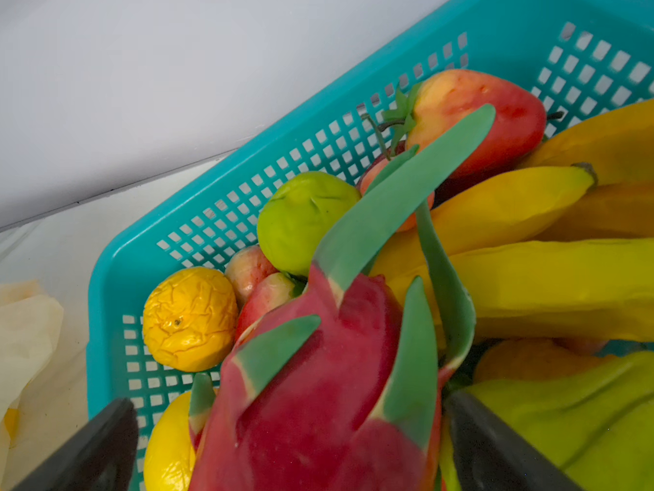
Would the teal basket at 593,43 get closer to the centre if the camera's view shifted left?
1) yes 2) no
2

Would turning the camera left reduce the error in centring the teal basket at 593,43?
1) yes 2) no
2

